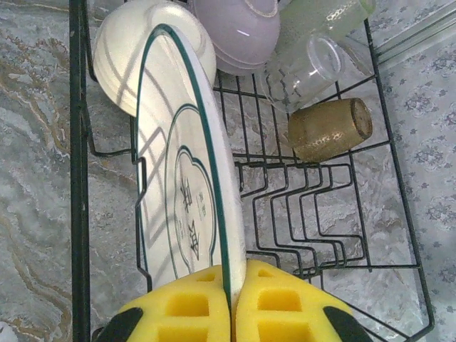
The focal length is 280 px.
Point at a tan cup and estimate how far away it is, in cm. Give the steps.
Pixel: (330, 128)
Edge pixels: (287, 142), (370, 116)
Apparent size = √((370 - 287)² + (142 - 116)²) = 87 px
True size ≈ 9.9 cm
Distance from the camera = focal length · true size / apparent size = 280 · 9.9 / 87 = 31.9 cm
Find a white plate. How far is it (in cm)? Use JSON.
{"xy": [178, 199], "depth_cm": 15.3}
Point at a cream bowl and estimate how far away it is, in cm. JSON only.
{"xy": [118, 49], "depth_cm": 21.7}
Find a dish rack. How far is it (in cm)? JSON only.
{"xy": [77, 178], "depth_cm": 14.1}
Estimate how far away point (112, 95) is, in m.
0.240
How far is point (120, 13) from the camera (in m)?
0.216
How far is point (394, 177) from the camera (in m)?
0.525
